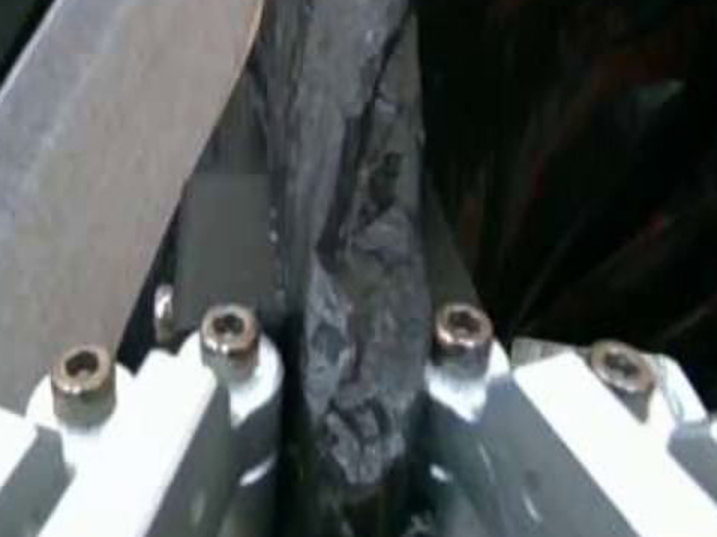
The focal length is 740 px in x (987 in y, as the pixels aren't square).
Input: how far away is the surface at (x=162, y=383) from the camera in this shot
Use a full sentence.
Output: The camera sees the surface at (x=162, y=383) at a depth of 3.4 inches.
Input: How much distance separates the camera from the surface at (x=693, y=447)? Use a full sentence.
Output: Seen from the camera, the surface at (x=693, y=447) lies at a depth of 3.5 inches.
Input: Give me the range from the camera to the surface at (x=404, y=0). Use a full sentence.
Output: The picture puts the surface at (x=404, y=0) at a depth of 4.4 inches.
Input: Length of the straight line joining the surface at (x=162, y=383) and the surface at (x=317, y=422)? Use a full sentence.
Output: In the real scene, the surface at (x=162, y=383) and the surface at (x=317, y=422) are separated by 0.7 inches, point to point.
